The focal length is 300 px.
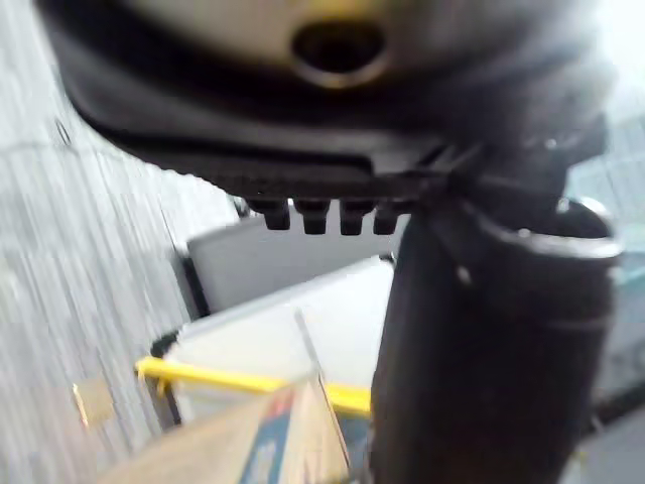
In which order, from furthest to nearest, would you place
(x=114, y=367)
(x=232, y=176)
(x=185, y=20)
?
(x=114, y=367), (x=232, y=176), (x=185, y=20)

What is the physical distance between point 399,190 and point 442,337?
29mm

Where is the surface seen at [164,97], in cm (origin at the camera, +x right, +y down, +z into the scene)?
(-2.6, -2.4, 4.5)

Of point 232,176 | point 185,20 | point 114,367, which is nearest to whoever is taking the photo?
point 185,20

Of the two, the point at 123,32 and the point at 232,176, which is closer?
the point at 123,32

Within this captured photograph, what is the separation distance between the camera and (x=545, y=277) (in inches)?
1.73

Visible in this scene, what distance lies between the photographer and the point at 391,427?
0.212 feet

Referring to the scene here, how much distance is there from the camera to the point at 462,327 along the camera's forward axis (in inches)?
1.99

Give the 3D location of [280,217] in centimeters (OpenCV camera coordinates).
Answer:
(-2.1, -1.6, 11.6)

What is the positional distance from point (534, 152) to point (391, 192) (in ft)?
0.08

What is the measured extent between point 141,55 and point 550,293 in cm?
6.7

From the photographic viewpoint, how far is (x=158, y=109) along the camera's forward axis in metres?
0.05

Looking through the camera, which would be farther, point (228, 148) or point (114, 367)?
point (114, 367)

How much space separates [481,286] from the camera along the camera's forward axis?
0.157 ft

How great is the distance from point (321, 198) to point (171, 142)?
3.3 centimetres

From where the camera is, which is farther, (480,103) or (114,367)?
(114,367)

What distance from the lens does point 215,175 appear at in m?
0.06

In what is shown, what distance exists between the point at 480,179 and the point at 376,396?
0.05 metres

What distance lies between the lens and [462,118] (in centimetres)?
4.7

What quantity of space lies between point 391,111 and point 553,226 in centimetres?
3.2

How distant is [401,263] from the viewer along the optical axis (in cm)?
6.3

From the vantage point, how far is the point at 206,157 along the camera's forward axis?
5.4cm

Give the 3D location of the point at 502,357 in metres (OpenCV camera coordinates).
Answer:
(0.026, 0.016, 0.048)
